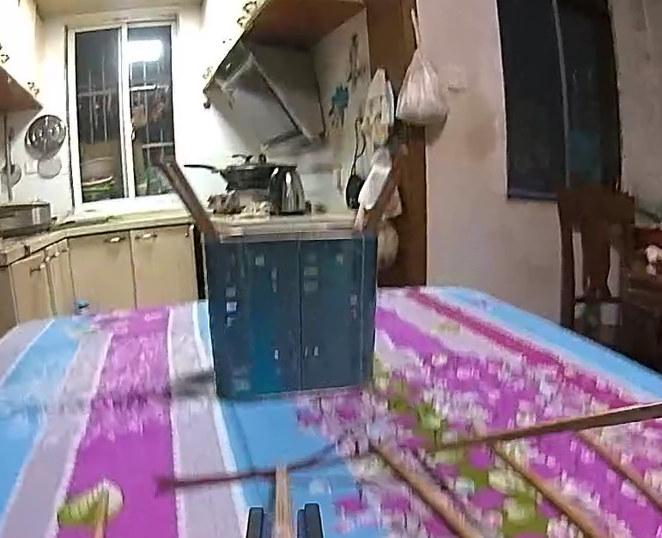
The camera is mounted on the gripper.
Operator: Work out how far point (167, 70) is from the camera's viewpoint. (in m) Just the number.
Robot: 3.549
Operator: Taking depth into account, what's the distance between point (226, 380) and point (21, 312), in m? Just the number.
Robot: 1.596
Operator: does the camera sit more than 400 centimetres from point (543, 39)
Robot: No.
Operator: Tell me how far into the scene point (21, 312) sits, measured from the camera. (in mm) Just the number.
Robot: 1677
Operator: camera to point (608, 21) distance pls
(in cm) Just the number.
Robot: 216.9
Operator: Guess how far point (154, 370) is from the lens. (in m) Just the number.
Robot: 0.522
